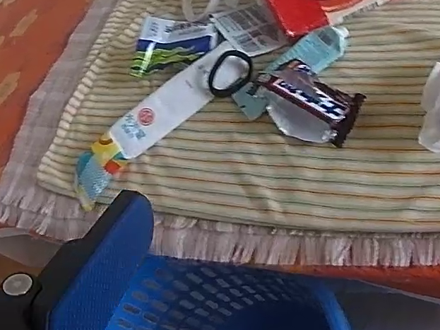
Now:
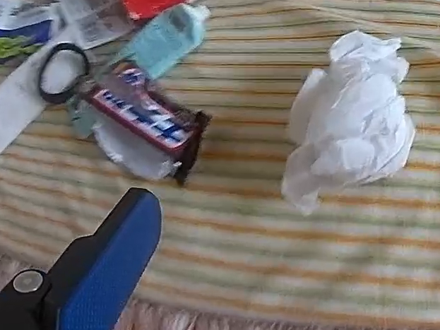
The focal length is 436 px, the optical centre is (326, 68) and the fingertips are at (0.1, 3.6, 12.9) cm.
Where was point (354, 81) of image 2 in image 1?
out of view
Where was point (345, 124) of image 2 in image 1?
out of view
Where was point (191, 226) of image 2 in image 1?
[351, 174]
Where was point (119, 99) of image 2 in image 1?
[292, 87]
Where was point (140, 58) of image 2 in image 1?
[298, 63]
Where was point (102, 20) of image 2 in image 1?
[255, 37]
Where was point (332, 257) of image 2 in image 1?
out of view
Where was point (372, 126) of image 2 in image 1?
out of view
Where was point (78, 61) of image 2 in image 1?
[241, 65]
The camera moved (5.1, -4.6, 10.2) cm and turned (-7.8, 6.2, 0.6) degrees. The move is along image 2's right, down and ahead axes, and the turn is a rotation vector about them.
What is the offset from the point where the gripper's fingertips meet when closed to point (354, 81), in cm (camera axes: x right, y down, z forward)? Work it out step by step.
Match in image 1: out of view, so can't triangulate
Depth by eye ≈ 18.6 cm
Right of the camera = (x - centre x) * depth / focal length = (354 - 326) * 18.6 / 436 = 1.2 cm
Down from the camera = (y - centre y) * depth / focal length = (81 - 68) * 18.6 / 436 = 0.6 cm
Offset = (right, down, depth) - fingertips = (1.2, 0.6, 18.6) - (0.1, 3.6, 12.9) = (1.1, -3.0, 5.7) cm
Between the fingers? no
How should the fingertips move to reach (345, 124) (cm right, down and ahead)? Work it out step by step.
Match in image 1: out of view, so can't triangulate
Depth by eye ≈ 17.7 cm
Right of the camera = (x - centre x) * depth / focal length = (345 - 326) * 17.7 / 436 = 0.8 cm
Down from the camera = (y - centre y) * depth / focal length = (124 - 68) * 17.7 / 436 = 2.3 cm
Offset = (right, down, depth) - fingertips = (0.8, 2.3, 17.7) - (0.1, 3.6, 12.9) = (0.7, -1.3, 4.8) cm
Between the fingers? no
